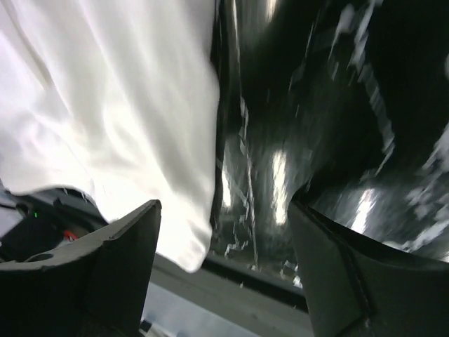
Compared with the fingertips, the white t-shirt at (106,105) sits off to the side by 67 millimetres to the left.
Only counting the approach direction, the white t-shirt at (106,105) is forward of the fingertip plane by 47 millimetres.
